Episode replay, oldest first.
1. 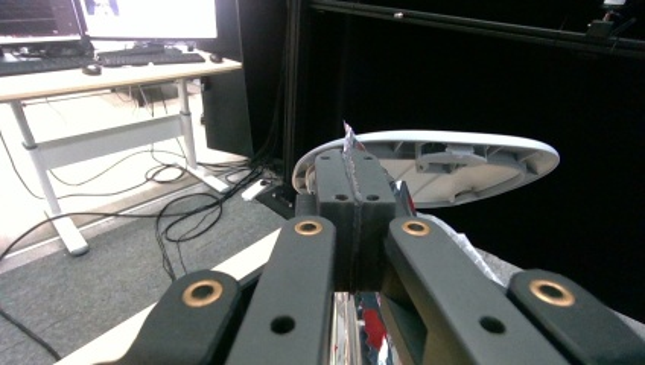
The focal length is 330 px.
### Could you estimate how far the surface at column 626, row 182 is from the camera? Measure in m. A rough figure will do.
0.93

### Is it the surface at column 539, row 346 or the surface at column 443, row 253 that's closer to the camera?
surface at column 539, row 346

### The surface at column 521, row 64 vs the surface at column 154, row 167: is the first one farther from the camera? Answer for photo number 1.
no

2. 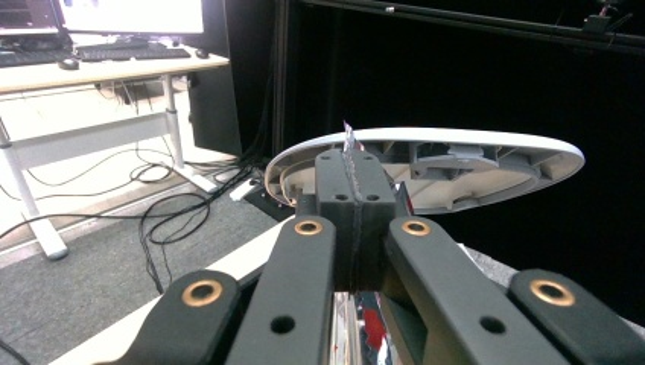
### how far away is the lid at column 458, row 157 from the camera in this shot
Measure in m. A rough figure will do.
0.15

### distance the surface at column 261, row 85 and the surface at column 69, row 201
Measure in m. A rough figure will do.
1.17

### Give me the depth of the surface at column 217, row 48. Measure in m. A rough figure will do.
1.68

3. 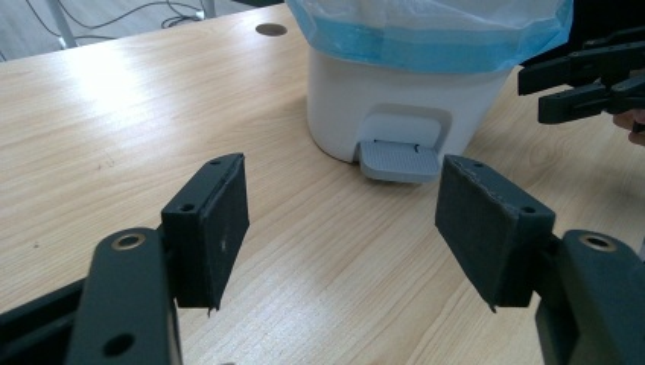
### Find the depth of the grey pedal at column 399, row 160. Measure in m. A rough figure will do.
0.28

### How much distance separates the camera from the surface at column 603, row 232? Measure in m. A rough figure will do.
0.29

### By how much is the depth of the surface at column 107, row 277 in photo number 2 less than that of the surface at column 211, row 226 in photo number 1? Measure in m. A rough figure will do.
0.37

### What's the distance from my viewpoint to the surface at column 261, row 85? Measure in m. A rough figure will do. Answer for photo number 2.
1.78

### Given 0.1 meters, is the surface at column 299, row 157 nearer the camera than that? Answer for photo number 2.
no

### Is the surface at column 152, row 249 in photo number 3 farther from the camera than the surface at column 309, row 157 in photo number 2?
no

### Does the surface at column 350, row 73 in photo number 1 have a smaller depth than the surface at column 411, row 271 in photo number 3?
no

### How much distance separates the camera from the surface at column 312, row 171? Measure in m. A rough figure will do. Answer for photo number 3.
0.30

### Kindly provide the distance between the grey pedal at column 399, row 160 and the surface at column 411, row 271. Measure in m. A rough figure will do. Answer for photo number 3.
0.09

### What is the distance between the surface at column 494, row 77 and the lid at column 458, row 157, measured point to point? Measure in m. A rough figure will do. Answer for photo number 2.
1.00

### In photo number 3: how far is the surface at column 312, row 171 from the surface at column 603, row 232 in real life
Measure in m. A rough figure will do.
0.26

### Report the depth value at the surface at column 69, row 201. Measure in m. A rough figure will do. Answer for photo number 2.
1.72

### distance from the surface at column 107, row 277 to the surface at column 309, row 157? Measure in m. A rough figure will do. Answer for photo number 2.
1.48

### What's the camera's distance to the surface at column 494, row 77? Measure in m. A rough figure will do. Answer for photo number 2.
0.99

